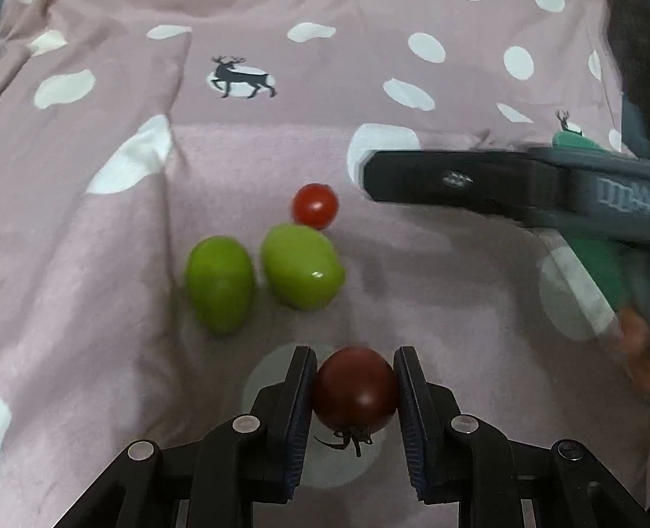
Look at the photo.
Tell me the distance from the viewpoint to the polka-dot sheet located at (70,344).
12.8 centimeters
Which one is closer to the lens, the smaller bright red tomato located at (314,205) or the point at (526,90), in this image?
the smaller bright red tomato located at (314,205)
What is the Euclidean distance between the smaller bright red tomato located at (314,205) and the point at (587,43)?
73.3 centimeters
From the camera, how far is the point at (85,392)?
10.7 centimeters
Depth check: which is nearer the camera, the dark red tomato located at (357,388) or the point at (592,367)?
the dark red tomato located at (357,388)
How far into the scene is the point at (591,74), counting from the camera?
49.9 centimeters
